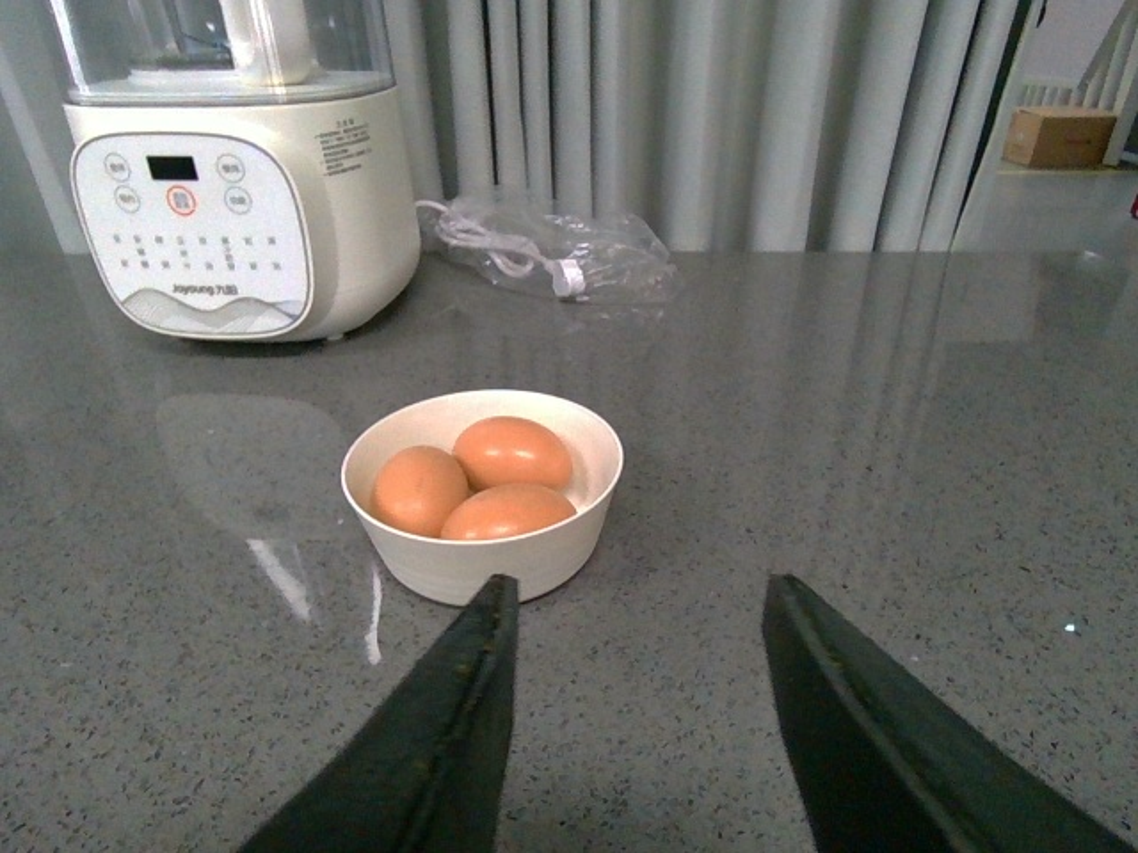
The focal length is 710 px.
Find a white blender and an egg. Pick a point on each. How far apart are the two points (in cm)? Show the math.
White blender: pixel (242, 176), depth ≈ 42.4 cm
Egg: pixel (520, 507), depth ≈ 27.4 cm
Difference across the image ≈ 25.7 cm
Depth difference = 42.4 - 27.4 = 15.0 cm
Total distance = √(difference across the image² + depth difference²) = √(25.7² + 15.0²) = 29.8 cm
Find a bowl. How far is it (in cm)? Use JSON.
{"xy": [445, 569], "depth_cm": 26.4}
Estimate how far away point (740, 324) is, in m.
0.552
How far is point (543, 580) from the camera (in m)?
0.281
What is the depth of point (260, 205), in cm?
43.4
